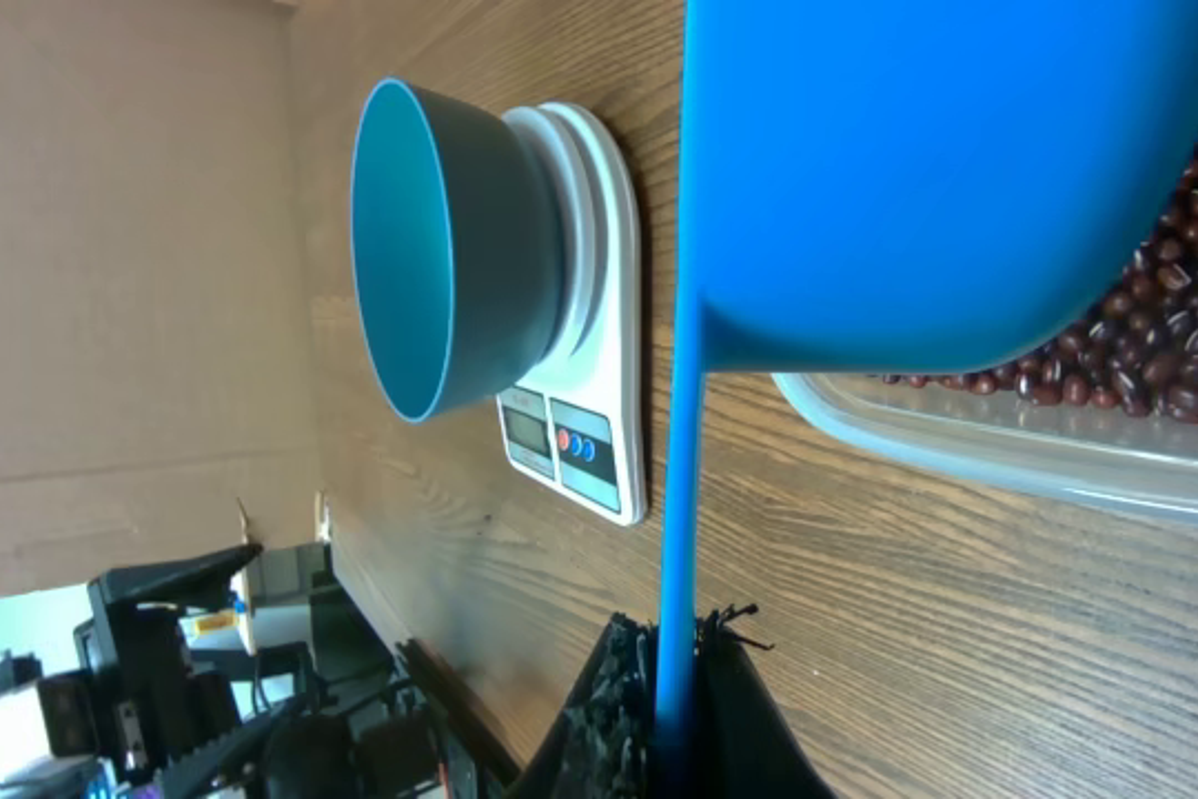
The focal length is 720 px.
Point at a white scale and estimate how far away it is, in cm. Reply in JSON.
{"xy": [571, 409], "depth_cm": 39.9}
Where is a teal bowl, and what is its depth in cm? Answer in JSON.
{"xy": [458, 243], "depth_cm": 29.4}
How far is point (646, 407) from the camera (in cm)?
37.8
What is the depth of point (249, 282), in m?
1.015
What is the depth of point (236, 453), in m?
1.046
